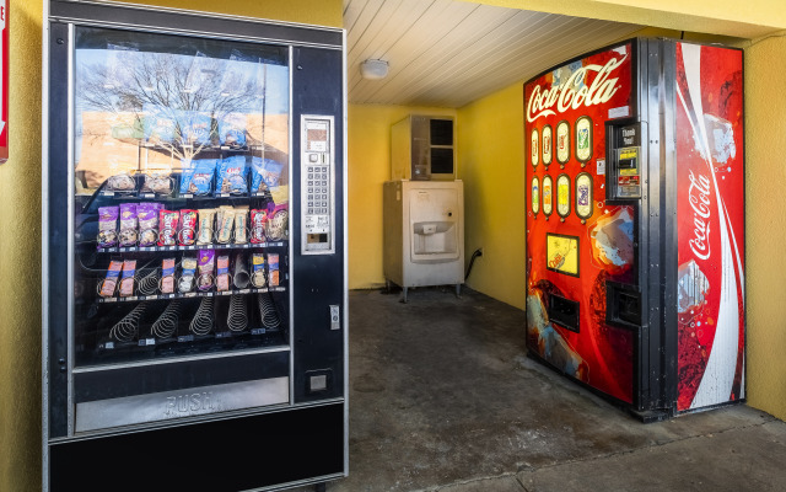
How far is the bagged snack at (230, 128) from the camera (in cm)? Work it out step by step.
Edges: (232, 112), (232, 148)
Actual size ≈ 15.0 cm
Size in pixels = 148 − 112 = 36 px
Focal length ≈ 470 px
Distance from the camera = focal length × actual size ÷ size in pixels = 470 × 15.0 ÷ 36 = 195.8 cm
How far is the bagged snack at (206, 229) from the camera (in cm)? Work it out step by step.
Edges: (207, 208), (205, 245)
Actual size ≈ 15.6 cm
Size in pixels = √((207 − 205)² + (245 − 208)²) = 37 px
Distance from the camera = focal length × actual size ÷ size in pixels = 470 × 15.6 ÷ 37 = 198.2 cm
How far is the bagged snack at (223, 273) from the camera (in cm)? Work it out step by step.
Edges: (223, 254), (222, 291)
Actual size ≈ 15.7 cm
Size in pixels = √((223 − 222)² + (291 − 254)²) = 37 px
Distance from the camera = focal length × actual size ÷ size in pixels = 470 × 15.7 ÷ 37 = 199.4 cm
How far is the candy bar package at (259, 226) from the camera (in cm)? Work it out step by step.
Edges: (258, 209), (258, 243)
Actual size ≈ 14.7 cm
Size in pixels = 243 − 209 = 34 px
Distance from the camera = focal length × actual size ÷ size in pixels = 470 × 14.7 ÷ 34 = 203.2 cm
